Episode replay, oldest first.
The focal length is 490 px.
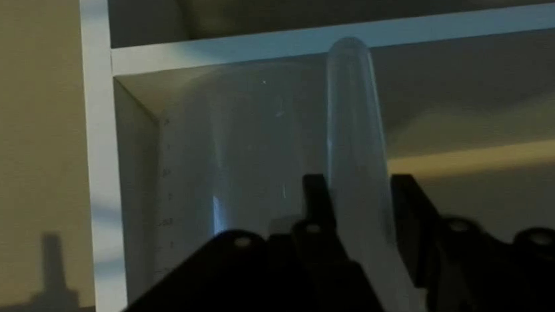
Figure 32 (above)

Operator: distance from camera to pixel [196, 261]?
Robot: The distance between the lens and pixel [196, 261] is 11.4 cm.
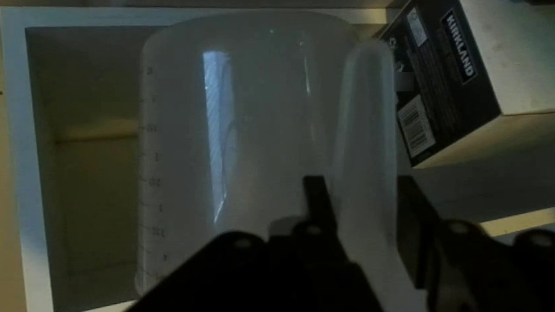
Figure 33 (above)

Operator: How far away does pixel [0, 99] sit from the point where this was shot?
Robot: From the lens, pixel [0, 99] is about 62.8 cm away.
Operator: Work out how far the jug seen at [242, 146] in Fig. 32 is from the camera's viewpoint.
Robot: Relative to the camera, the jug seen at [242, 146] in Fig. 32 sits at a depth of 22.1 cm.
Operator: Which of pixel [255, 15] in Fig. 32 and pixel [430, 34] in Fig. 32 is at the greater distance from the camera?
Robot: Checking pixel [255, 15] in Fig. 32 against pixel [430, 34] in Fig. 32, the farther from the camera turns out to be pixel [255, 15] in Fig. 32.
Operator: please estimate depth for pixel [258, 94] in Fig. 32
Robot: The distance between the lens and pixel [258, 94] in Fig. 32 is 23.1 cm.
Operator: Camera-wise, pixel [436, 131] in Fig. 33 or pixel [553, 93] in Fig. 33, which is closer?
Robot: Checking pixel [436, 131] in Fig. 33 against pixel [553, 93] in Fig. 33, the one with less depth is pixel [553, 93] in Fig. 33.
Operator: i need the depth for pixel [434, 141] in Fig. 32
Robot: Pixel [434, 141] in Fig. 32 sits 51.3 cm from the camera.
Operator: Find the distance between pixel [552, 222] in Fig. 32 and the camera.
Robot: Seen from the camera, pixel [552, 222] in Fig. 32 lies at a depth of 60.9 cm.
